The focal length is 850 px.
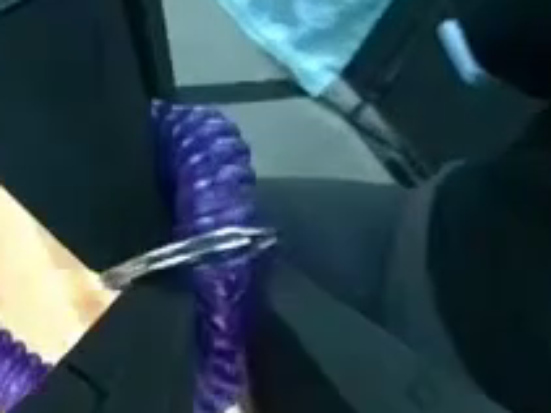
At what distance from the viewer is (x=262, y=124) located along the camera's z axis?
2.355 m

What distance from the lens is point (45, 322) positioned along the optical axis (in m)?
0.332

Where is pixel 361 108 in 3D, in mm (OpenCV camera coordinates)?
(249, -299, 2623)

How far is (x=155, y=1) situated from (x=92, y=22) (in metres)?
0.021

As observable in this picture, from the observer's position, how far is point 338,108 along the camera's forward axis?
2622 mm

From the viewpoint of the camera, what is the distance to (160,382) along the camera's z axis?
0.237 feet

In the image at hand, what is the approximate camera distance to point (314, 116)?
251.9 centimetres

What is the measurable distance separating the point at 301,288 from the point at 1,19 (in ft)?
0.154

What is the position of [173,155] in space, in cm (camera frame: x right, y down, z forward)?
(-1.3, -0.6, 10.6)

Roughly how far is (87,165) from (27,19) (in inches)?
0.78

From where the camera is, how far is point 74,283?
352mm

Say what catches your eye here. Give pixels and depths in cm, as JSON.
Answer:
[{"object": "purple coil", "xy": [210, 179], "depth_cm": 10.4}]

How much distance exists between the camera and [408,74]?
2.528m

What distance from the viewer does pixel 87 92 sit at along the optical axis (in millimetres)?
100

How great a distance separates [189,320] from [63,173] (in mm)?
30
